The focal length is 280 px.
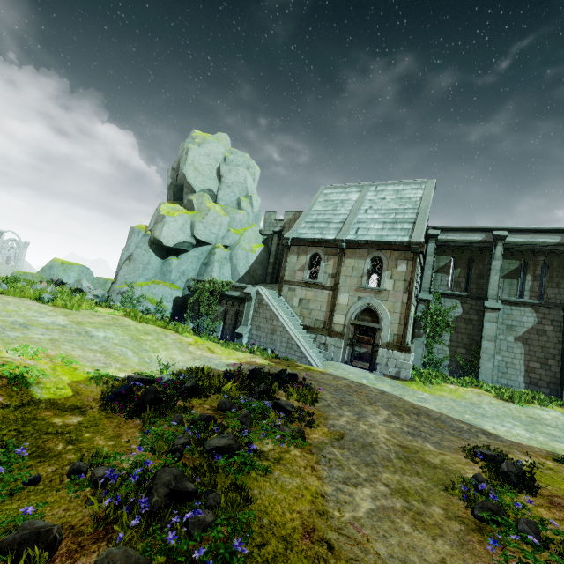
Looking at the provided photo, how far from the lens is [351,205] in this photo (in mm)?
20594

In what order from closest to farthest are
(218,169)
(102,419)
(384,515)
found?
(384,515)
(102,419)
(218,169)

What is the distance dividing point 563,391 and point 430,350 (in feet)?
21.0

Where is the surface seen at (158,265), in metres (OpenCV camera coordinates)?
(-9.63, -1.27, 21.94)

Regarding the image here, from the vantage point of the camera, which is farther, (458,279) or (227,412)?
(458,279)

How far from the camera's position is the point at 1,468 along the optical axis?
142 inches

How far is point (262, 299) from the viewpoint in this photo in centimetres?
1709

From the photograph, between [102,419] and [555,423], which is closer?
[102,419]

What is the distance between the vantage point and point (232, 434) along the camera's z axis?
5398 mm

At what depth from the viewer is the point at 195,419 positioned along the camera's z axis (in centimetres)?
591

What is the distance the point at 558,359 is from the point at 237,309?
18492 millimetres

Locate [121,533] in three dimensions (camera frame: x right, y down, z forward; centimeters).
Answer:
(-171, 268, 301)

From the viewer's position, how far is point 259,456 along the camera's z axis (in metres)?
5.09

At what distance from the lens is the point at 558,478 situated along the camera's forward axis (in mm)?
6543

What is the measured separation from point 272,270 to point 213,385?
1807cm

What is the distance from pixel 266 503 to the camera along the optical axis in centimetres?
398

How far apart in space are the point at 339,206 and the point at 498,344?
44.0 feet

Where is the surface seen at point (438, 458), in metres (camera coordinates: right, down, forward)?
(3.57, 4.04, 6.44)

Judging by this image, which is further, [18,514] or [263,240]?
[263,240]

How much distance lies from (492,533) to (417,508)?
1033 mm

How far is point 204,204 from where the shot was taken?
76.6ft

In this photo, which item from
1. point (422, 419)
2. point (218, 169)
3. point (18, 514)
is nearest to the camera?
point (18, 514)

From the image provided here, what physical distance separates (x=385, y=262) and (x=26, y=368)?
626 inches
